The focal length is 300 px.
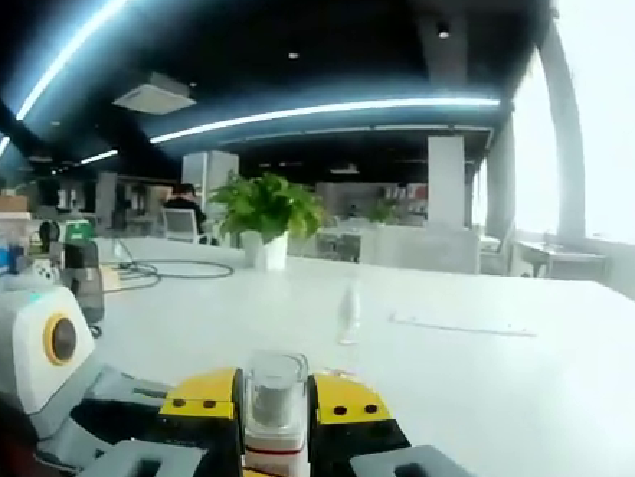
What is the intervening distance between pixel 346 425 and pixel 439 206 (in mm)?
5366

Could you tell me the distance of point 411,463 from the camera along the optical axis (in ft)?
0.170

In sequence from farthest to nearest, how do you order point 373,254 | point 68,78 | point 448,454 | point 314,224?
point 68,78 → point 373,254 → point 314,224 → point 448,454

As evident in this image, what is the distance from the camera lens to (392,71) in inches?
122.00

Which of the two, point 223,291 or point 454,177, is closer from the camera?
point 223,291

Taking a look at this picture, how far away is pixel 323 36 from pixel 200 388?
126.51 inches

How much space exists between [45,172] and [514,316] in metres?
6.721

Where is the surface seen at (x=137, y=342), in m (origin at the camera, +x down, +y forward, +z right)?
(0.152, 0.365, -0.253)

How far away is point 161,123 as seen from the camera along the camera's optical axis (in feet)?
13.837

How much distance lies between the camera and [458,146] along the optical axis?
4898mm

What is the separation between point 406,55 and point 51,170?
6.245 meters

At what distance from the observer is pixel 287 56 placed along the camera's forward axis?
290.7 cm

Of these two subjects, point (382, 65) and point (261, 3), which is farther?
point (382, 65)

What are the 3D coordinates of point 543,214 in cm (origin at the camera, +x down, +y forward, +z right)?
(-21.9, 247.6, 231.0)

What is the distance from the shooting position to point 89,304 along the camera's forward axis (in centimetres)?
37.6

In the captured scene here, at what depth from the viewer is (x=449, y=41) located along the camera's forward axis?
2400 mm

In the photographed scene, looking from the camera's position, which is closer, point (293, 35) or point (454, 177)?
point (293, 35)

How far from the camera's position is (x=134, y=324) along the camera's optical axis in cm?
42.2

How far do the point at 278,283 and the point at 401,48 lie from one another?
9.614ft

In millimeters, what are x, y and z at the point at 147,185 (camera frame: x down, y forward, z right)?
(-969, 4922, -3091)

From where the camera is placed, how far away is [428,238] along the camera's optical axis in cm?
129.7

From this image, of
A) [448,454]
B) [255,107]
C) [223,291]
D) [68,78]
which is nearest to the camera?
[448,454]

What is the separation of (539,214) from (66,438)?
353.4cm
